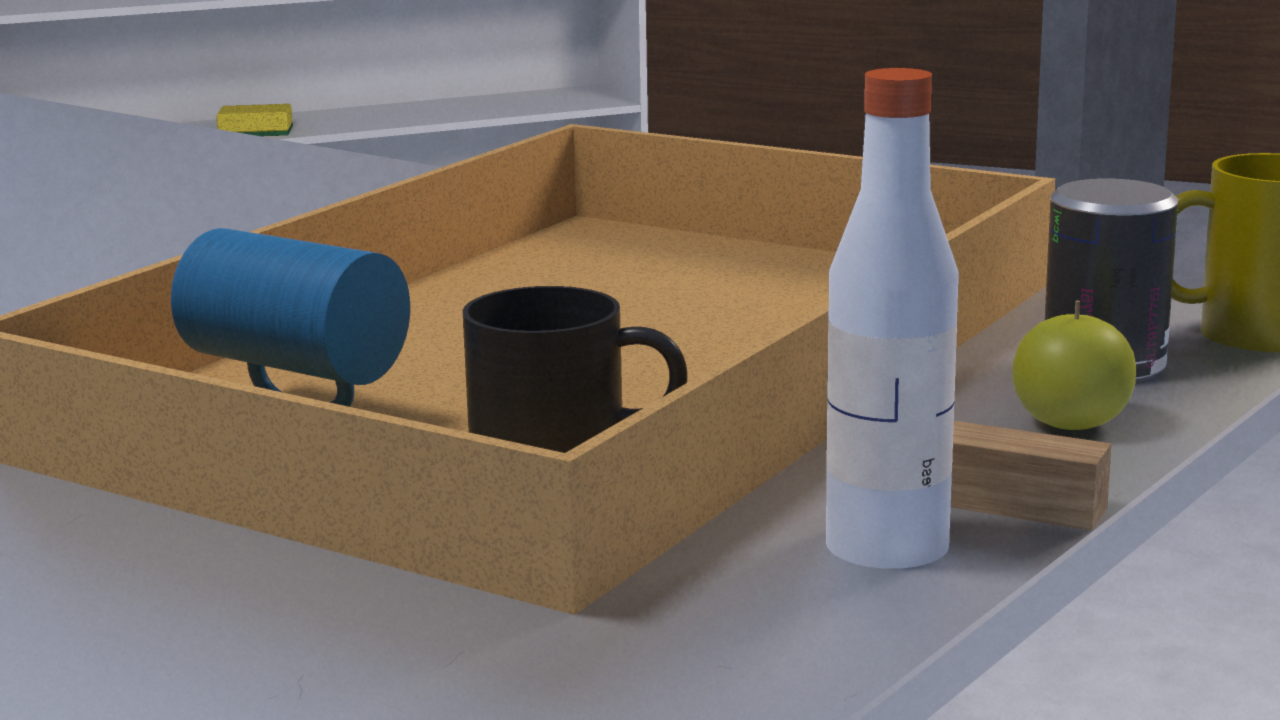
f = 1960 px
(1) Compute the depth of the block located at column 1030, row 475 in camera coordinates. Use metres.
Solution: 0.98 m
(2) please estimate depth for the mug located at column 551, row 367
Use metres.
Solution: 1.03 m
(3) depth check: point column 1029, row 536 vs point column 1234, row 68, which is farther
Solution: Point column 1234, row 68
